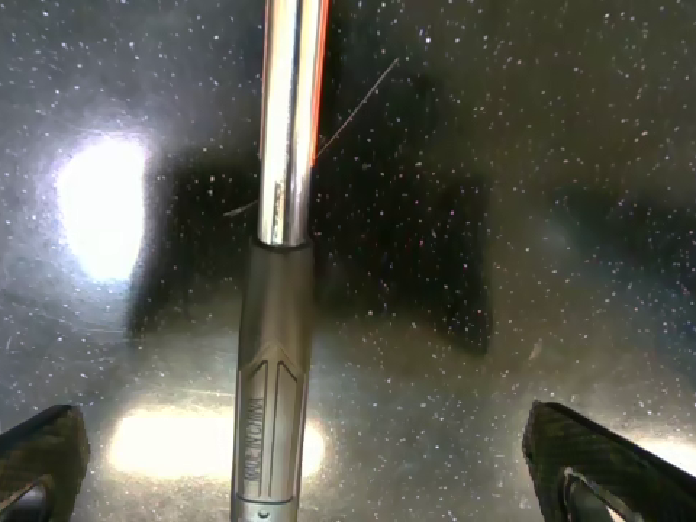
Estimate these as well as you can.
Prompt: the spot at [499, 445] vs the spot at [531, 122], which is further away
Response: spot at [499, 445]

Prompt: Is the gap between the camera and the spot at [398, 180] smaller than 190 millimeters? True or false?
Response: True

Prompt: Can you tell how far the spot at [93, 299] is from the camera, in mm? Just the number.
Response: 104

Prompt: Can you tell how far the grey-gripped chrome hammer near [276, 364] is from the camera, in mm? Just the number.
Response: 98

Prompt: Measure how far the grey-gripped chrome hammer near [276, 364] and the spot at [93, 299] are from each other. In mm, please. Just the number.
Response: 45

